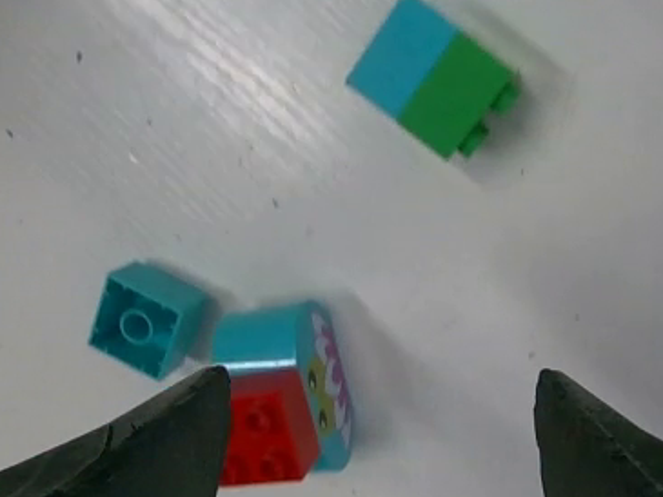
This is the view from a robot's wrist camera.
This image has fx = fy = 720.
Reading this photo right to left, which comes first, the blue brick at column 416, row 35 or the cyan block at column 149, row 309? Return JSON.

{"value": "the blue brick"}

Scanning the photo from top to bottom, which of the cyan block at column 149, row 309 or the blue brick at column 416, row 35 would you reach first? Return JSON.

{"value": "the blue brick"}

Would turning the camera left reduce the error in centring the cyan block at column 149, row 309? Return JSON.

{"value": "yes"}

